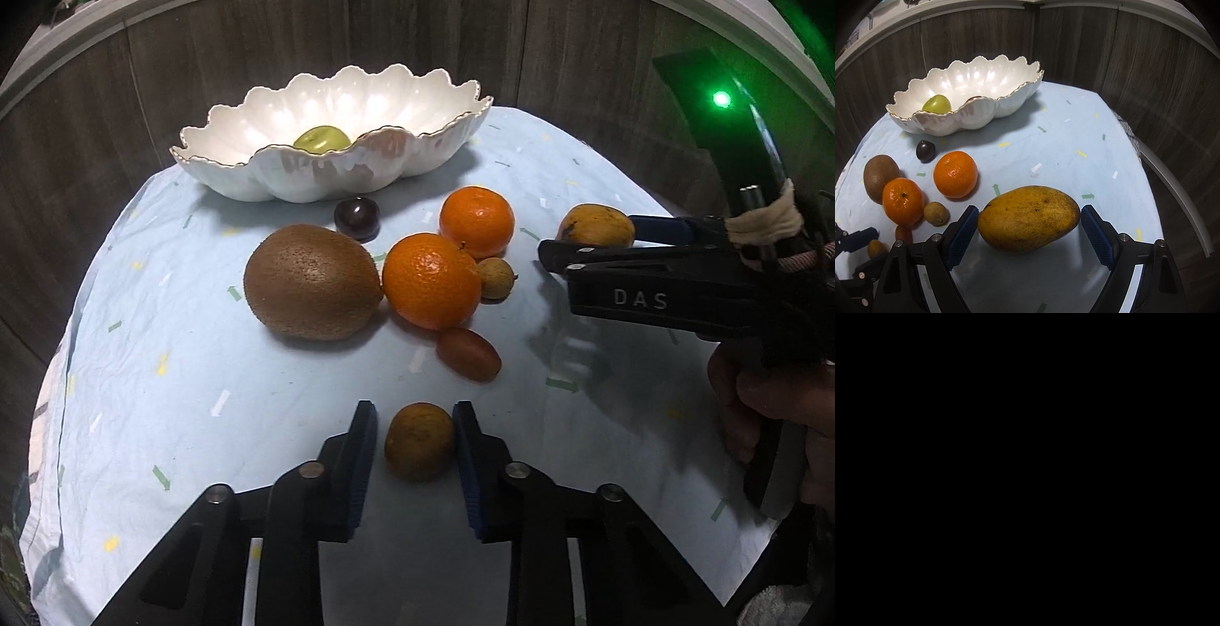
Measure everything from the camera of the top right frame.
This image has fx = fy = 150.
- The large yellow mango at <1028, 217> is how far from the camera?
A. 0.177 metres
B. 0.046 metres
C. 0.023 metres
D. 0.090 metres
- D.
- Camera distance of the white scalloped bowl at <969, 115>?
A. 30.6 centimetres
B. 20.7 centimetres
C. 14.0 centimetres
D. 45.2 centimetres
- C.
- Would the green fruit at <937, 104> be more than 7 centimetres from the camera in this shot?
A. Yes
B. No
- A.
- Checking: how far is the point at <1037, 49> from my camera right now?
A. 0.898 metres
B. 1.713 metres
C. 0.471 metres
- C.
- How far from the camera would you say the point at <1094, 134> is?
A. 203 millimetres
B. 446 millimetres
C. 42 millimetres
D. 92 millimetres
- A.
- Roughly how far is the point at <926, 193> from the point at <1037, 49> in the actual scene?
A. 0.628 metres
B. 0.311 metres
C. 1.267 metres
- A.
